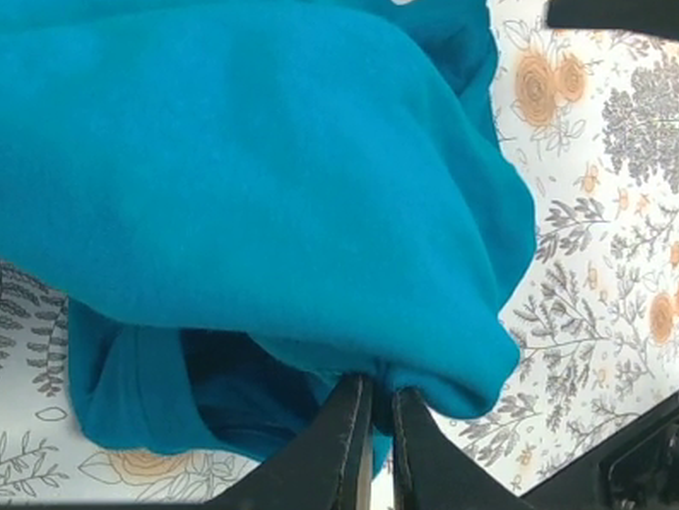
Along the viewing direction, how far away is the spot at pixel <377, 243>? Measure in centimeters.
13.7 cm

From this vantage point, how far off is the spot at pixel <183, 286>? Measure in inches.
5.0 in

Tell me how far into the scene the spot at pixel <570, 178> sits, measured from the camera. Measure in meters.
0.422 m

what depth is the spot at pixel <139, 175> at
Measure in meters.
0.133 m

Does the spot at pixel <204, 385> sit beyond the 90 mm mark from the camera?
yes

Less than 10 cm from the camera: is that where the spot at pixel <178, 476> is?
no

